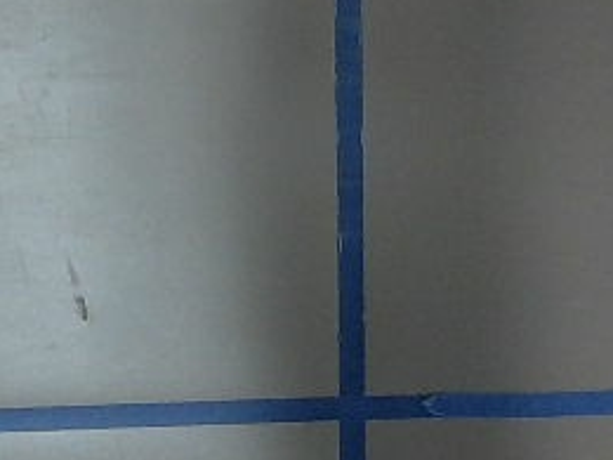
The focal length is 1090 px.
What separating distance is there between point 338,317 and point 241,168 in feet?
0.23

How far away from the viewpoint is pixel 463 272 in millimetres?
427

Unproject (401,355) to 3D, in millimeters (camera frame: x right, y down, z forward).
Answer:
(36, 47, 435)

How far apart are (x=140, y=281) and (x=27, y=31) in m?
0.10

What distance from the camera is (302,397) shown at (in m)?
0.44

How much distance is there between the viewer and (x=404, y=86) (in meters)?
0.40

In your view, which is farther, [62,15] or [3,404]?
[3,404]

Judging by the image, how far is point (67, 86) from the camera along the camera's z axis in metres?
0.39

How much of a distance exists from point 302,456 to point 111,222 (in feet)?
0.40

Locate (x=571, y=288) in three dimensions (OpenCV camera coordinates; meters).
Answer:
(0.100, 0.021, 0.433)

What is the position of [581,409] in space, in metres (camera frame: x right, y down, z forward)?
(0.105, 0.068, 0.449)

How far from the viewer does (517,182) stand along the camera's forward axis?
16.48 inches

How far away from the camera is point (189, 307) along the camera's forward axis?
422mm

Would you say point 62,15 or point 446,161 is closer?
point 62,15

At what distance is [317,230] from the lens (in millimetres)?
417

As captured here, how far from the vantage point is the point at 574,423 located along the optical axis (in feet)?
1.48

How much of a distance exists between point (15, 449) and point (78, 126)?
0.435 feet

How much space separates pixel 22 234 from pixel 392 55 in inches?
6.03

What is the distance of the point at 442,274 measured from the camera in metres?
0.43
